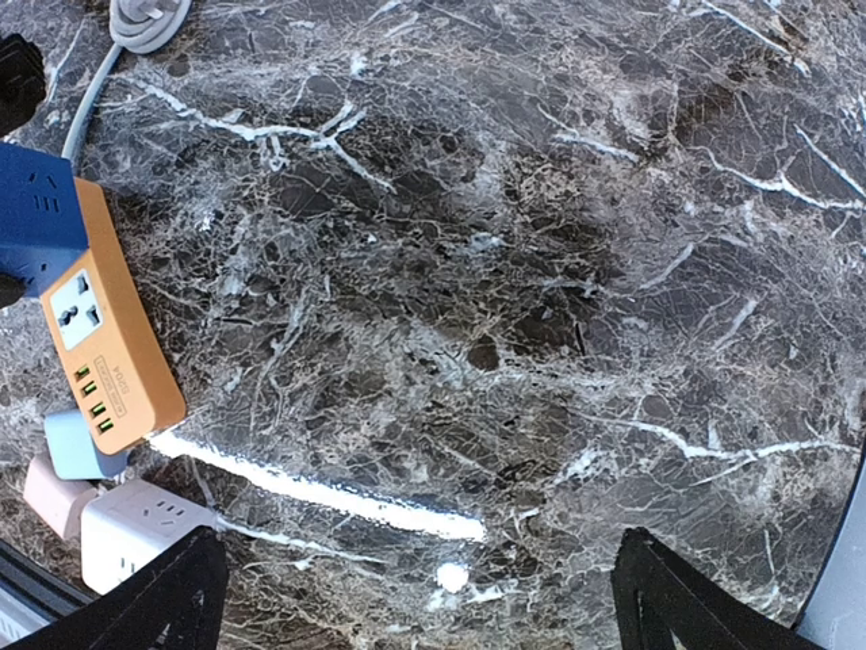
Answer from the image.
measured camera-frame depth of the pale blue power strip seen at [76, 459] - 0.208 m
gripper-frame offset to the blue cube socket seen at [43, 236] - left: 0.175 m, up: 0.054 m, forward: 0.102 m
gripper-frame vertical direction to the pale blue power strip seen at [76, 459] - down
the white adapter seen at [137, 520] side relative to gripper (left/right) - left
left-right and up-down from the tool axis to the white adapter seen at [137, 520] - left: 0.140 m, down: 0.079 m
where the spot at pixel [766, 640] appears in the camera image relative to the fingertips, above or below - below
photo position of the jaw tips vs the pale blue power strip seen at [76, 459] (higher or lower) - lower
